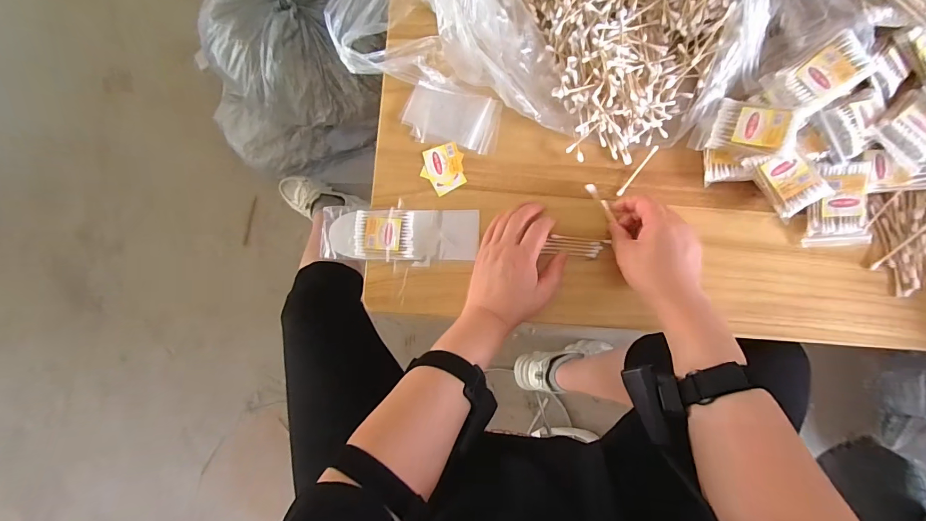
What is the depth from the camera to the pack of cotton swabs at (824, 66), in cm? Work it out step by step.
Edge pixels: (771, 105), (865, 49)
True size across the view ≈ 11.4 cm
Size in the image = √((865 − 771)² + (105 − 49)²) = 109 px
Focal length ≈ 400 px
Depth = focal length × true size ÷ size in the image = 400 × 11.4 ÷ 109 = 41.8 cm
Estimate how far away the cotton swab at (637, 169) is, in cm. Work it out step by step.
Edge pixels: (657, 145), (617, 196)
True size across the view ≈ 7.6 cm
Size in the image = √((657 − 617)² + (196 − 145)²) = 65 px
Depth = focal length × true size ÷ size in the image = 400 × 7.6 ÷ 65 = 46.8 cm
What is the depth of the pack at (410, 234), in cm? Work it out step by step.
Edge pixels: (322, 233), (479, 236)
True size across the view ≈ 19.2 cm
Size in the image = √((479 − 322)² + (236 − 233)²) = 157 px
Depth = focal length × true size ÷ size in the image = 400 × 19.2 ÷ 157 = 48.9 cm
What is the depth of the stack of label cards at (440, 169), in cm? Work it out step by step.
Edge pixels: (443, 144), (443, 195)
True size across the view ≈ 6.4 cm
Size in the image = 195 − 144 = 51 px
Depth = focal length × true size ÷ size in the image = 400 × 6.4 ÷ 51 = 50.2 cm
